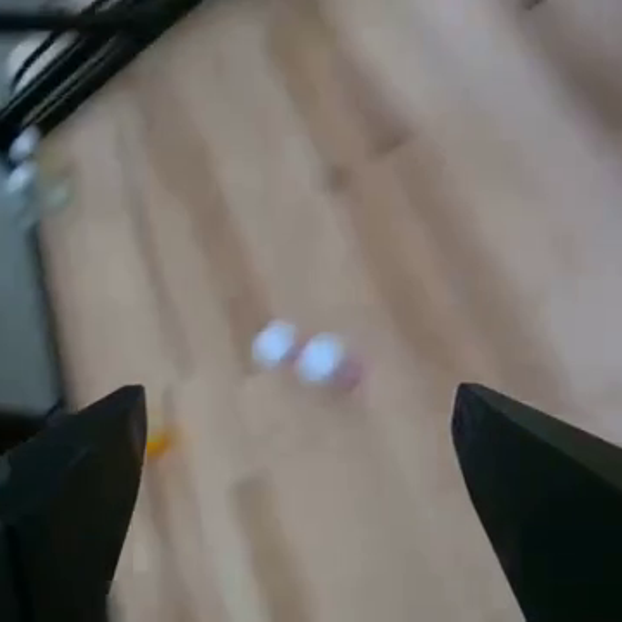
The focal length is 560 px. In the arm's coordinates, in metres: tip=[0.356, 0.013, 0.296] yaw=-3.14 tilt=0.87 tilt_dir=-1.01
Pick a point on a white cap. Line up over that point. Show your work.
White cap: pixel (322, 353)
Where the gripper would land: (519, 480)
Gap right in the picture ~ -0.100 m
Gap up in the picture ~ 0.080 m
Picture right, in the arm's axes = (cos(yaw), sin(yaw)) = (cos(-3.14), sin(-3.14)) = (-1.000, -0.002)
Picture up, in the arm's axes = (-sin(yaw), cos(yaw)) = (0.002, -1.000)
Move = gap right * picture right + gap up * picture up = -0.100 * (-1.000, -0.002) + 0.080 * (0.002, -1.000) = (0.100, -0.080) m
Goal = tip + move = (0.356, 0.013) + (0.100, -0.080) = (0.456, -0.067) m
Length of the move = sqrt(0.100**2 + (-0.080)**2) = 0.128 m
Already lined up (within 0.02 m)? 0.128 >= 0.02, so no
